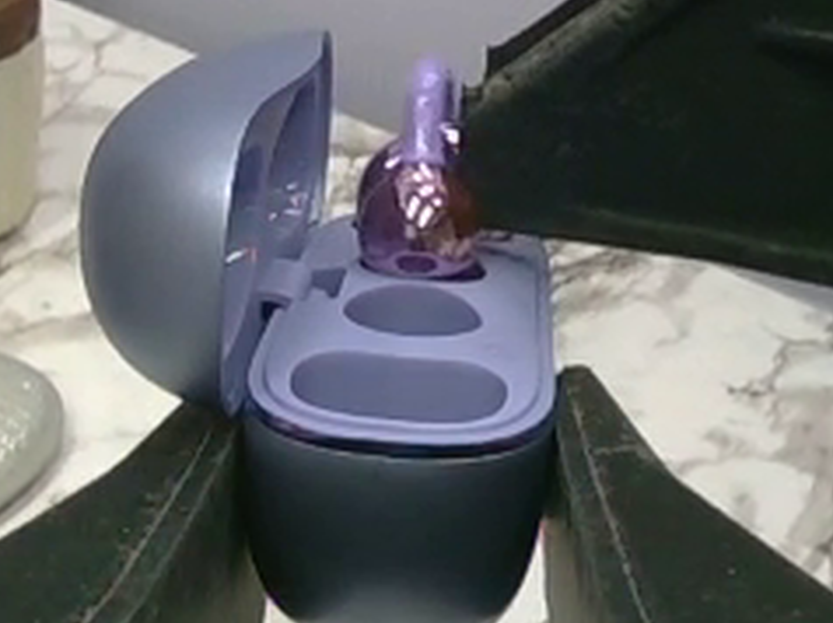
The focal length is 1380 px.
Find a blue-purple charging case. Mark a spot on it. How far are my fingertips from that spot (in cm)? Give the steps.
Where the fingertips would meet: at (405, 403), depth ≈ 14.9 cm
Blue-purple charging case: at (397, 397), depth ≈ 12.1 cm
Forward = object depth − fingertip depth = 12.1 − 14.9 = -2.8 cm
Right of the fingertips ≈ 0.0 cm
Down from the fingertips ≈ -0.4 cm
Distance = √(forward² + right² + down²) = √((-2.8)² + 0.0² + (-0.4)²) = 2.8 cm
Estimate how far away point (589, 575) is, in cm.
9.1
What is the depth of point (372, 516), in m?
0.112
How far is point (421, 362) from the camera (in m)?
0.122
